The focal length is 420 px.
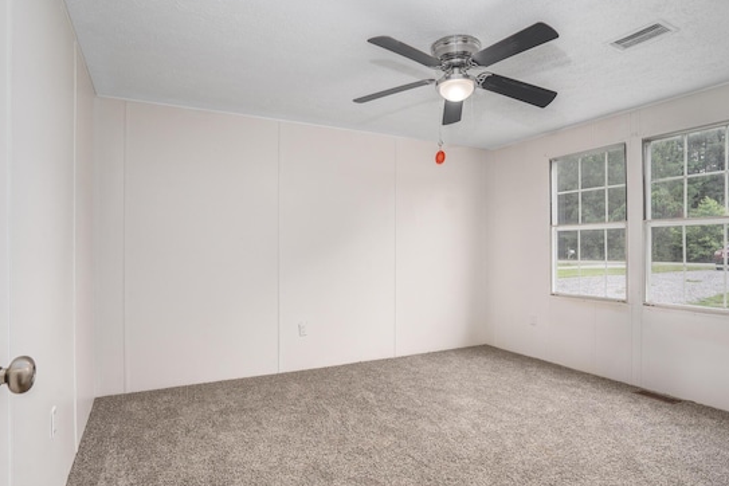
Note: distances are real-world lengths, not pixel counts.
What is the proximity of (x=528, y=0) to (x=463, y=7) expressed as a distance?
324 mm

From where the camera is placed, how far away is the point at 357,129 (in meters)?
4.56

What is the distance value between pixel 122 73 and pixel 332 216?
2152 mm

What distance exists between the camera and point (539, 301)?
4678mm

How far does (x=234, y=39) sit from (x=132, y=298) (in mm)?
2280

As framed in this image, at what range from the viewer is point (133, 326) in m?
3.58

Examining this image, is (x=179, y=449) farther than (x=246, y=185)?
No

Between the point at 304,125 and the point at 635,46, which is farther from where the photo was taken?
the point at 304,125

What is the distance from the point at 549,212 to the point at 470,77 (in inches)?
101

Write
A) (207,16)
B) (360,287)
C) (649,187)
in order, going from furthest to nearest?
(360,287)
(649,187)
(207,16)

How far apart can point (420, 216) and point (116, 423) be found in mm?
3497

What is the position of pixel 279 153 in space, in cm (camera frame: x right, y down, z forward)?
(-83, -87, 420)

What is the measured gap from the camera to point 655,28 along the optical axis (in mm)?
2447

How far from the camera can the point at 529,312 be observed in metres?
4.79

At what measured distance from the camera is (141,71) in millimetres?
3098

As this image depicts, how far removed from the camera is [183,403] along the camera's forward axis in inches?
130

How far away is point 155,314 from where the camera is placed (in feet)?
12.0

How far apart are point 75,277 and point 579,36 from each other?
10.9 ft

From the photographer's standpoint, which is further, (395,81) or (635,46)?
(395,81)

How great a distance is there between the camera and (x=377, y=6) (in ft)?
7.38

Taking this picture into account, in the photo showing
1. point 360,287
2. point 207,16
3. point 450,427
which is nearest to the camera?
point 207,16

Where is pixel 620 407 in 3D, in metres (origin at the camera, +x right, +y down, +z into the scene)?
(2.00, 1.28, 3.21)

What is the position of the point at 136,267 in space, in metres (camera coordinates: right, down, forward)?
(-1.93, 0.21, 3.60)
